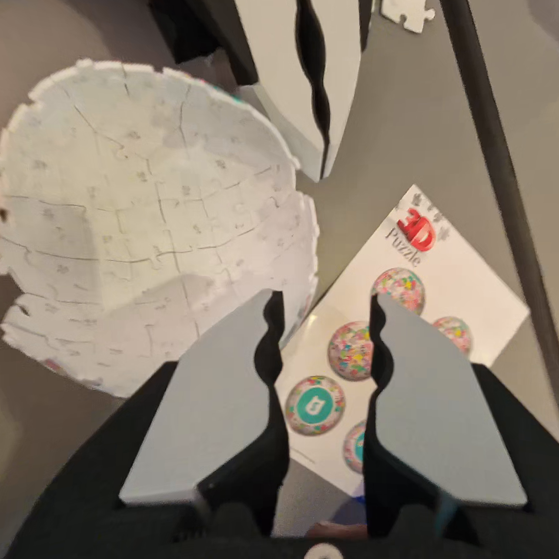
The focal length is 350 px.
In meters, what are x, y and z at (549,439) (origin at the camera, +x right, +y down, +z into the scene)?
(0.056, 0.033, 0.061)

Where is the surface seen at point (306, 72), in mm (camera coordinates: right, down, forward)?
(14, -85, 161)

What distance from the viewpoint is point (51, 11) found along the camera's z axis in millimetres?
223

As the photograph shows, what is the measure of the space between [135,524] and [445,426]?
0.060m

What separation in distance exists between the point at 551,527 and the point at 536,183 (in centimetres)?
29.9

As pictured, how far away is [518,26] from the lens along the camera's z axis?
0.864ft

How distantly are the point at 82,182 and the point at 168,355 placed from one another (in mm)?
85

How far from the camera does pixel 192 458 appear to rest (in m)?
0.066

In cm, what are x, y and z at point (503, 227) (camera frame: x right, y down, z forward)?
(18.0, -3.9, 26.4)

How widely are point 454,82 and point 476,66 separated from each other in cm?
2.1

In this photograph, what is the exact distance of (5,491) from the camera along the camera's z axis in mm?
216

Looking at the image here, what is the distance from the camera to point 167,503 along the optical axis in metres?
0.059

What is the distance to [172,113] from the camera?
0.167 m

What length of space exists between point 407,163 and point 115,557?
10.35 inches

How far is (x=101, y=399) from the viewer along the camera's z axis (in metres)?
0.225

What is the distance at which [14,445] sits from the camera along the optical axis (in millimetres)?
218

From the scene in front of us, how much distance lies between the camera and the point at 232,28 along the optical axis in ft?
0.465
